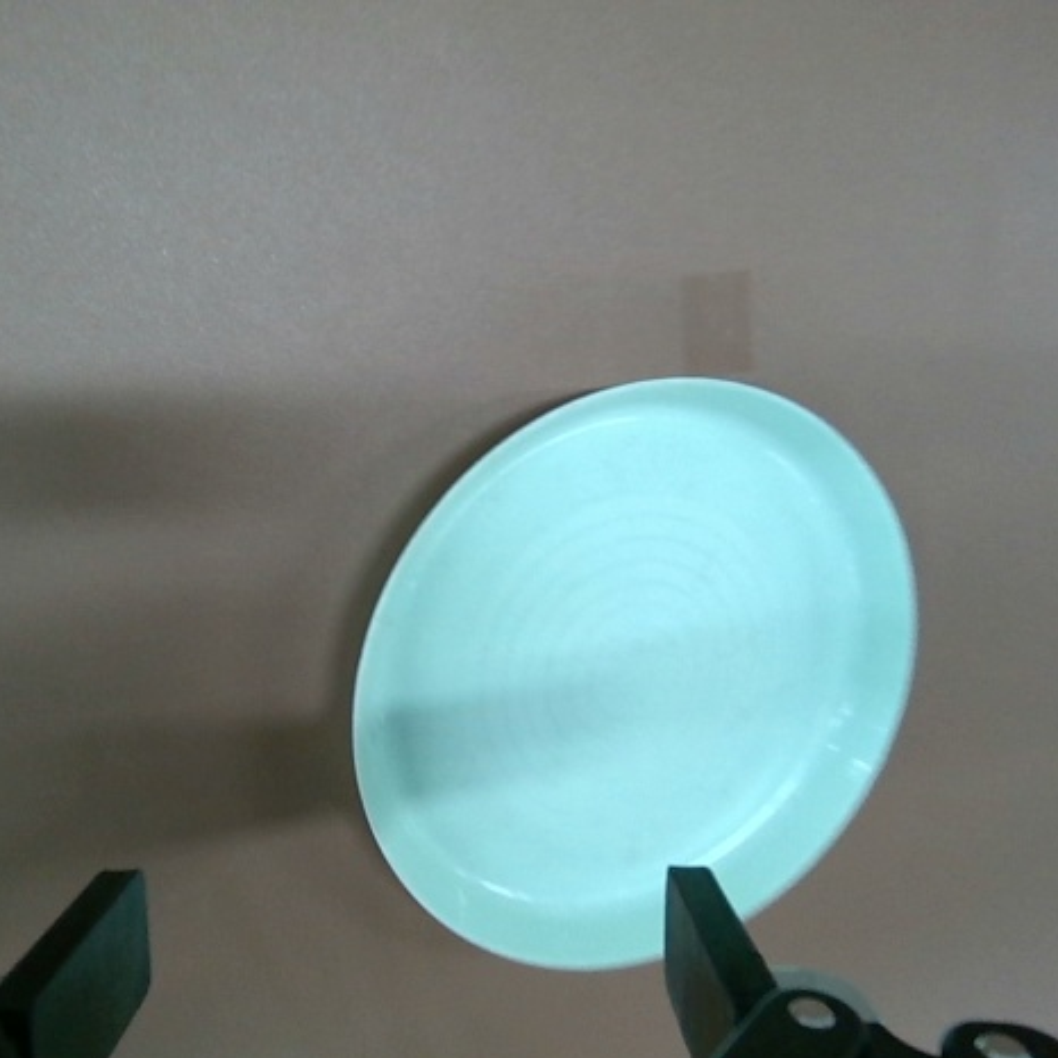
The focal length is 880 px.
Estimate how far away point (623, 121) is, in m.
0.231
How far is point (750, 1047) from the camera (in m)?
0.098
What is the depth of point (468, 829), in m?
0.267
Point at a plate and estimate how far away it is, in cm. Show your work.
Position in the image: (639, 659)
Edge pixels: (413, 895), (856, 452)
Size in the image = sqrt((856 - 413)^2 + (895 - 452)^2) = 626 px
Actual size ≈ 18.5 cm
Distance from the camera = focal length * actual size / size in the image = 880 * 18.5 / 626 = 26.0 cm
